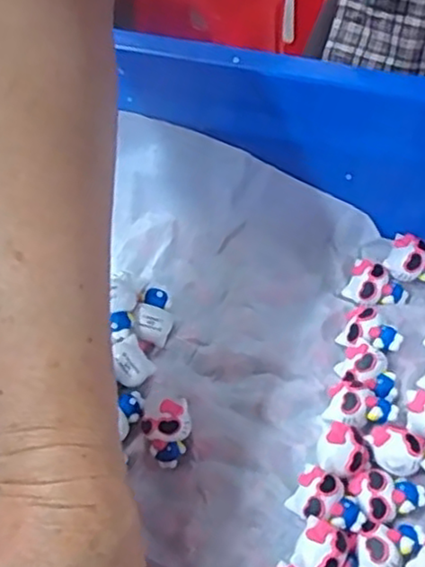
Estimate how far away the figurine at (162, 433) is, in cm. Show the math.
Endpoints: (165, 397), (165, 468)
Actual size ≈ 3.6 cm
Size in pixels = 468 − 397 = 71 px
Focal length ≈ 670 px
Depth = focal length × actual size / size in pixels = 670 × 3.6 / 71 = 34.0 cm
